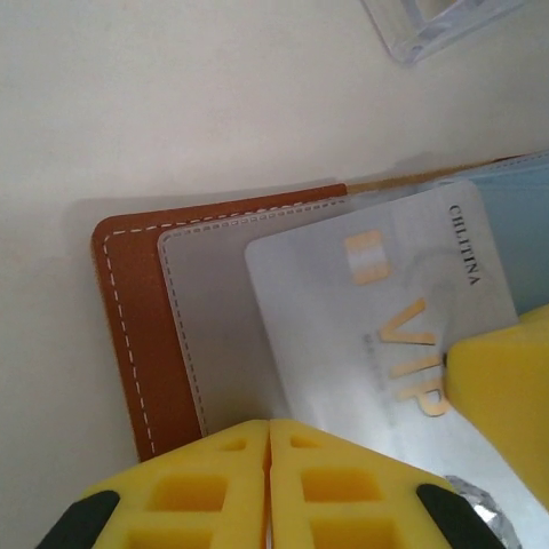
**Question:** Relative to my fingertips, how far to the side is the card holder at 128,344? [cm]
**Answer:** 2.8 left

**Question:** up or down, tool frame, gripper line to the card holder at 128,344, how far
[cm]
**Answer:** 1.9 up

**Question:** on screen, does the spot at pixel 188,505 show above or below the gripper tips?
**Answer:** below

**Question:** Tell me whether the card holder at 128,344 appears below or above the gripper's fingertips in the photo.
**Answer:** above

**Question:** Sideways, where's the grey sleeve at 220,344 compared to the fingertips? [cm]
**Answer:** 1.0 left

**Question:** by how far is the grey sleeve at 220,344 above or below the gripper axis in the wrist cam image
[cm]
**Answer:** 1.6 up

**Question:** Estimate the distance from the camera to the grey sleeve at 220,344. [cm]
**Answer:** 9.7

